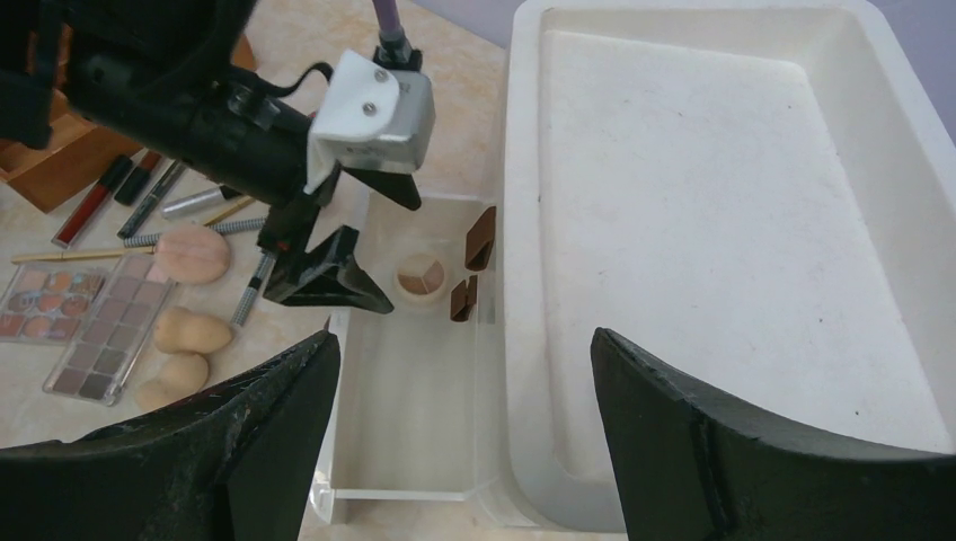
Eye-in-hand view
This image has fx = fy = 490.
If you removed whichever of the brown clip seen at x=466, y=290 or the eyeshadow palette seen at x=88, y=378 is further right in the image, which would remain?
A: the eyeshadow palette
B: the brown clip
A: the eyeshadow palette
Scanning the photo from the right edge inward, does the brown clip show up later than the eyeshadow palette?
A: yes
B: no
B: no
